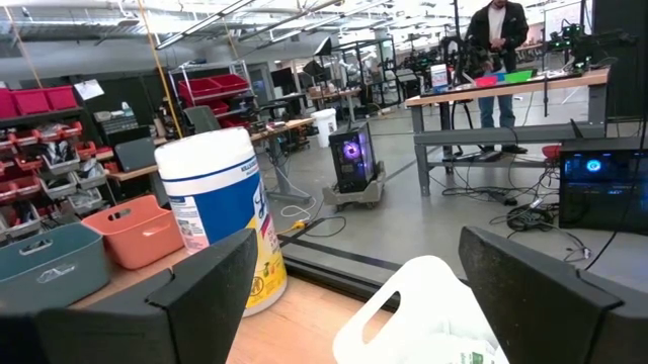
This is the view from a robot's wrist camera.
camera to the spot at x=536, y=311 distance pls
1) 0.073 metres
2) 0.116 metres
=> 1
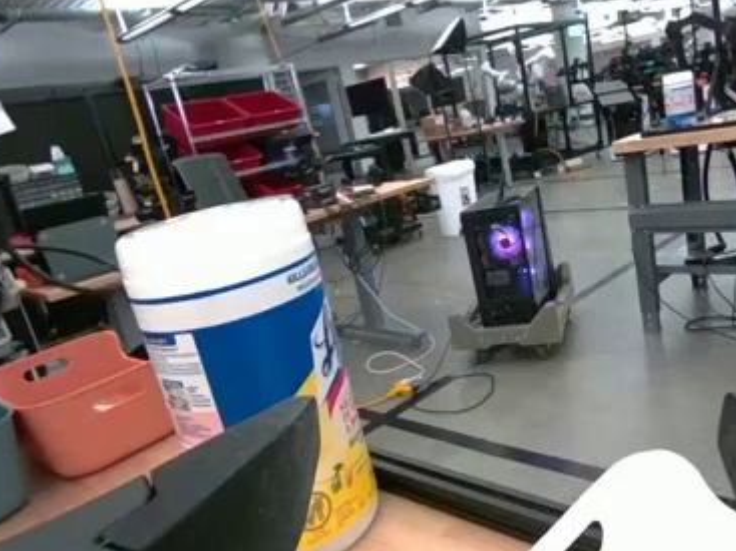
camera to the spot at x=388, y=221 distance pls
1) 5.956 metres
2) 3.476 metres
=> 2
